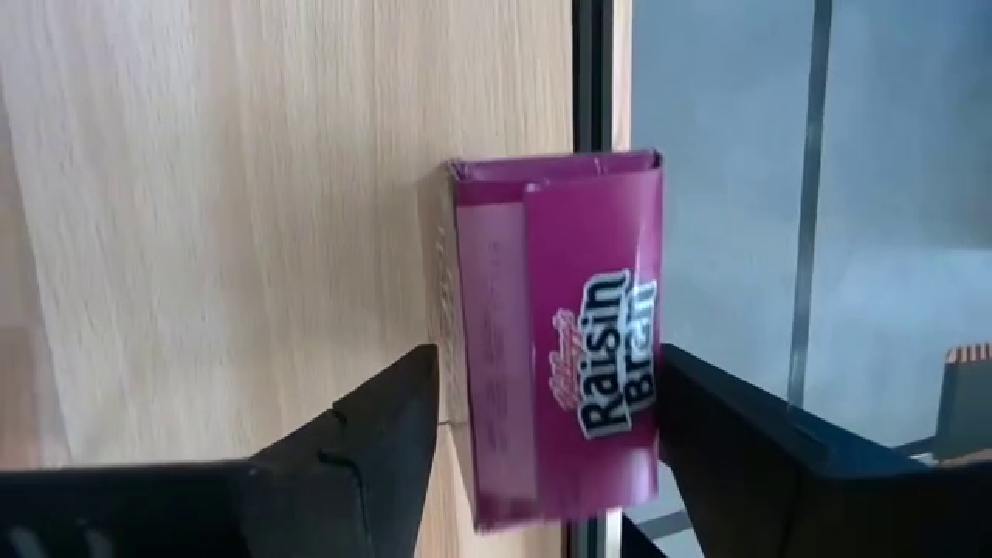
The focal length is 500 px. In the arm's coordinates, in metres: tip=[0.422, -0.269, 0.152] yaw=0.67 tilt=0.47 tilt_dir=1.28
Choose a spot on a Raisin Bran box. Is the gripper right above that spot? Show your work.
Raisin Bran box: pixel (561, 335)
Going straight down, the gripper lands at: (551, 365)
Offset right in the picture ≈ -0.010 m
Offset up in the picture ≈ 0.012 m
Picture right, in the arm's axes = (cos(yaw), sin(yaw)) = (cos(0.67), sin(0.67)) = (0.784, 0.621)
Picture up, in the arm's axes = (-sin(yaw), cos(yaw)) = (-0.621, 0.784)
Move = offset right · picture right + offset up · picture up = -0.010 · (0.784, 0.621) + 0.012 · (-0.621, 0.784) = (-0.015, 0.003) m
Goal = tip + move = (0.422, -0.269) + (-0.015, 0.003) = (0.407, -0.266) m
Distance to move = √((-0.015)² + 0.003²) = 0.015 m
Lined up (within 0.02 m)? 0.015 < 0.02, so yes
